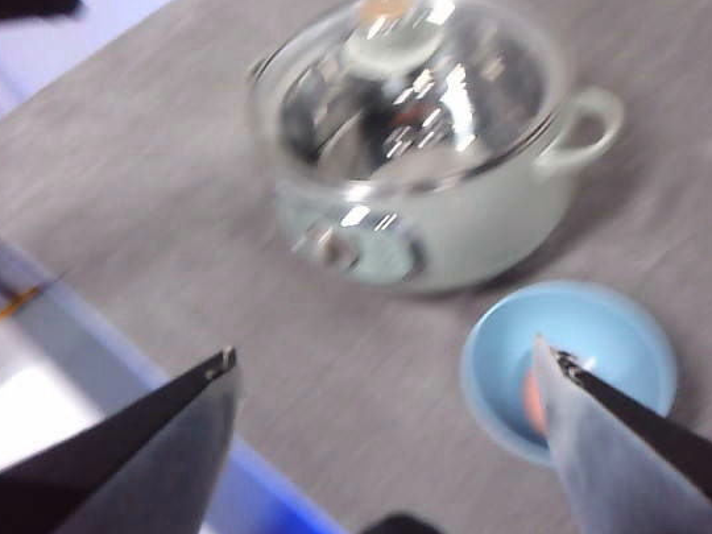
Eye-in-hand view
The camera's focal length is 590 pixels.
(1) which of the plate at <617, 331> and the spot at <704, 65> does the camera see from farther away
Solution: spot at <704, 65>
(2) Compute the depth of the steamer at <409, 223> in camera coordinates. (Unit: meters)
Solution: 0.382
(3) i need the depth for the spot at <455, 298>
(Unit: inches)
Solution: 18.5
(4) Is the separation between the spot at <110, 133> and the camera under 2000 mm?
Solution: yep
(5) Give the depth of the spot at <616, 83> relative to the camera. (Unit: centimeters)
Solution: 56.2
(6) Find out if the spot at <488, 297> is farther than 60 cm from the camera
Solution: nope
